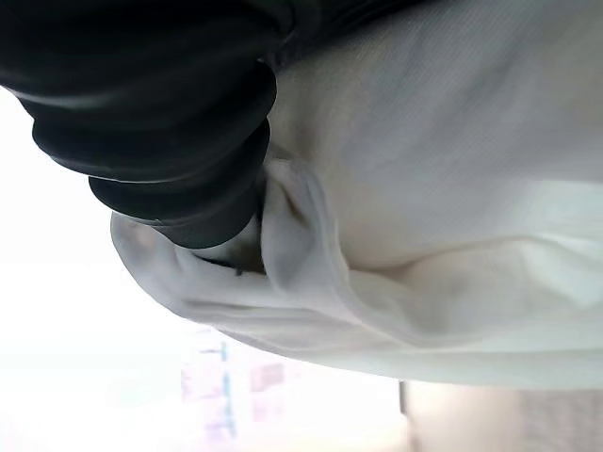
Operator: Give me the depth of the spot at pixel [230, 196].
A. 3.2 centimeters
B. 6.4 centimeters
Robot: B
Operator: Let me know the depth of the spot at pixel [416, 30].
A. 6.9 centimeters
B. 19.1 centimeters
C. 11.5 centimeters
Robot: A
Operator: From the spot at pixel [453, 61], how far is the spot at pixel [397, 90]?
Robot: 1.4 centimeters.
Operator: depth from camera for the spot at pixel [397, 90]
A. 12.2 centimeters
B. 7.2 centimeters
Robot: B
Operator: Tell me the distance from the viewpoint to the spot at pixel [453, 61].
A. 3.9 centimeters
B. 2.2 centimeters
C. 7.0 centimeters
Robot: C
Operator: What's the camera depth reading for the spot at pixel [517, 42]?
A. 15.2 centimeters
B. 10.3 centimeters
C. 7.0 centimeters
D. 22.4 centimeters
Robot: C
